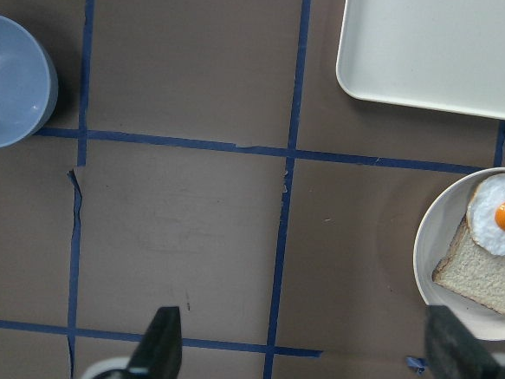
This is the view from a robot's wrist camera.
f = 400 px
[request] What's the approach distance from the fingertips to the bread (centimeters)? No need to be exact. Digits only.
[reply] 29
[request] Sideways distance, fingertips to the bread (centimeters)? No need to be exact. Digits only. Use signs: + is right.
[reply] 25
